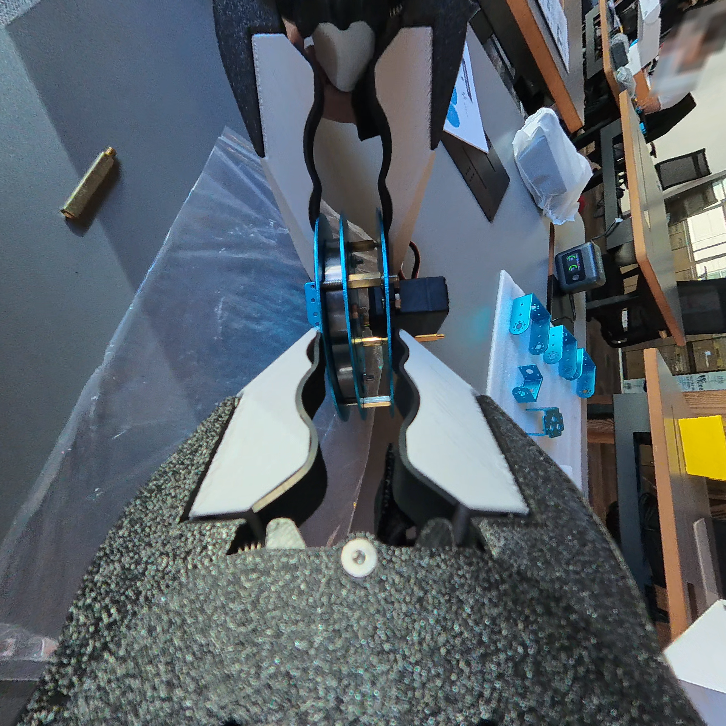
Prompt: Which is at a greater distance from the camera, the surface at (223,200) or the surface at (479,311)?
Response: the surface at (479,311)

Prompt: In this photo, does the surface at (101,445) lie less than 8 centimetres from the point the shot was taken from?
Response: no

Prompt: Along the viewing direction, how far away is the surface at (610,236), in centimeters?
Response: 138.8 centimetres

Prompt: How far into the scene is the surface at (667,176), counting from the camera, in centimeters?
Response: 379.7 centimetres

Prompt: i need the depth for the surface at (401,228)
Answer in centimeters.
Response: 15.1 centimetres

Prompt: depth from camera for the surface at (371,408)
Answer in centimeters.
Response: 25.0 centimetres

Prompt: Using depth, how far is the surface at (401,228) from the surface at (479,311), in centimeters?
Response: 25.9 centimetres

